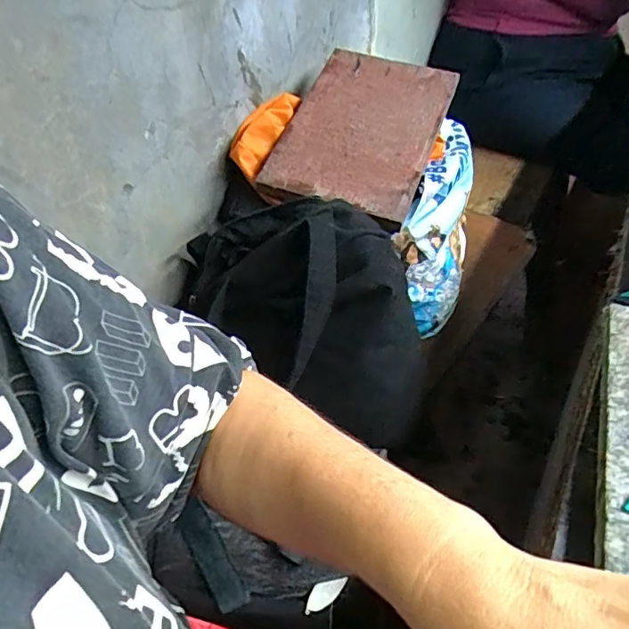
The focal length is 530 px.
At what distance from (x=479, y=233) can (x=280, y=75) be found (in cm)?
39.1

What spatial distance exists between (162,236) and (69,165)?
147mm

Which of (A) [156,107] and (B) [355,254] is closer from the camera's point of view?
(B) [355,254]

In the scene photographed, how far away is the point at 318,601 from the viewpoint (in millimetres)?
428

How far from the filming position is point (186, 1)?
579mm

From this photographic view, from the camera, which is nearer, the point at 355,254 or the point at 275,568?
the point at 275,568

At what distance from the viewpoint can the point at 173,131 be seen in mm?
610

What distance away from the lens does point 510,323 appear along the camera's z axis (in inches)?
54.36

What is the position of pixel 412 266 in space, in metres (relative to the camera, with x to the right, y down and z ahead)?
(0.120, -0.059, 0.656)

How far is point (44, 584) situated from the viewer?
18.9 cm

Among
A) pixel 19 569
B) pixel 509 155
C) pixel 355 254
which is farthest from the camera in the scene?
pixel 509 155

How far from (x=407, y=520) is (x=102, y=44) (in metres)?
0.51

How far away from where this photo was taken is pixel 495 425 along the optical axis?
1.18 metres

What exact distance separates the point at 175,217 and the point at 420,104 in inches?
14.15

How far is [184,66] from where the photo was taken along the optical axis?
0.60 metres

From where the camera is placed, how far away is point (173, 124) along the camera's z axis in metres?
0.61

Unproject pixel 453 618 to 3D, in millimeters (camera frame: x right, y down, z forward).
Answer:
(48, 106, 185)

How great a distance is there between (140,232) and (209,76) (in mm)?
207

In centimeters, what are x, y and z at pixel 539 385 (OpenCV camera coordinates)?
(51.7, 16.3, 122.4)

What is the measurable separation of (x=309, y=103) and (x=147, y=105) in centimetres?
21.9

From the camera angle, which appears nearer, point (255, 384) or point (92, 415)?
point (92, 415)

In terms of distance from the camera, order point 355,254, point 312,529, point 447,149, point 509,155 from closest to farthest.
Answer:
point 312,529 < point 355,254 < point 447,149 < point 509,155

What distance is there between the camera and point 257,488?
286 millimetres
